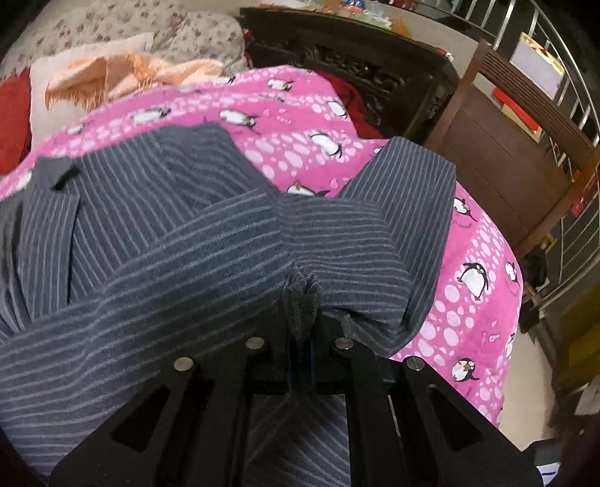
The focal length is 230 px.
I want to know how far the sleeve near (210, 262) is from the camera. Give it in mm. About 141 millimeters
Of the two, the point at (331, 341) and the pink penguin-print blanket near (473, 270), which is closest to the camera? The point at (331, 341)
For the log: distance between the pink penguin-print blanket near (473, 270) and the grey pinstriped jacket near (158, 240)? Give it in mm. About 357 millimeters
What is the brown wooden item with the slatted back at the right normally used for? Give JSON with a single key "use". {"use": "sitting on"}
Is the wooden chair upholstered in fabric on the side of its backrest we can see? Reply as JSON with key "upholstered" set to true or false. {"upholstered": false}
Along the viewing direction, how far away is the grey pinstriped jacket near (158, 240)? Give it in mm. About 136 millimeters
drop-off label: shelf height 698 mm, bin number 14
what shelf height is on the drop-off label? 698 mm
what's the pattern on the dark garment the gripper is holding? thin light stripes
